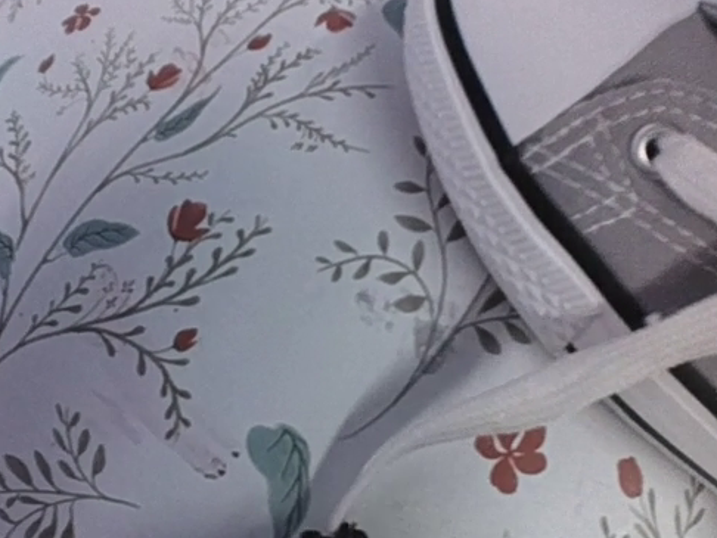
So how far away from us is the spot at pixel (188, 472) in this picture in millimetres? 100 millimeters
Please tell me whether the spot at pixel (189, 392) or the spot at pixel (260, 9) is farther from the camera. the spot at pixel (260, 9)
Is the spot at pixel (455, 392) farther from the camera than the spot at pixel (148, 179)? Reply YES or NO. NO
